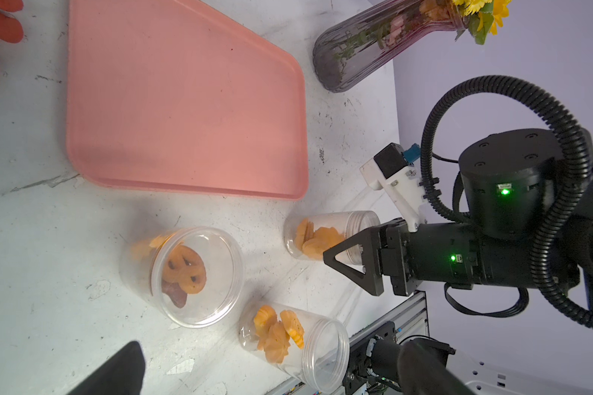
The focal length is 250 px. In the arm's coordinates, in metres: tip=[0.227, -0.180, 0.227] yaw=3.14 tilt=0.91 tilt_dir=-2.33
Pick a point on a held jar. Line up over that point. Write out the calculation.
Held jar: at (325, 236)
Going straight down, the gripper lands at: (139, 293)
Error right in the image ≈ 0.215 m
Error up in the image ≈ 0.056 m
Image right, in the arm's axes = (cos(yaw), sin(yaw)) = (cos(3.14), sin(3.14)) = (-1.000, 0.002)
Image up, in the arm's axes = (-sin(yaw), cos(yaw)) = (-0.002, -1.000)
Move = error right · image right + error up · image up = 0.215 · (-1.000, 0.002) + 0.056 · (-0.002, -1.000) = (-0.215, -0.056) m
Target = tip + move = (0.227, -0.180) + (-0.215, -0.056) = (0.012, -0.236) m
Distance to move = √((-0.215)² + (-0.056)²) = 0.222 m
Lined up to begin with (within 0.02 m)? 0.222 ≥ 0.02, so no
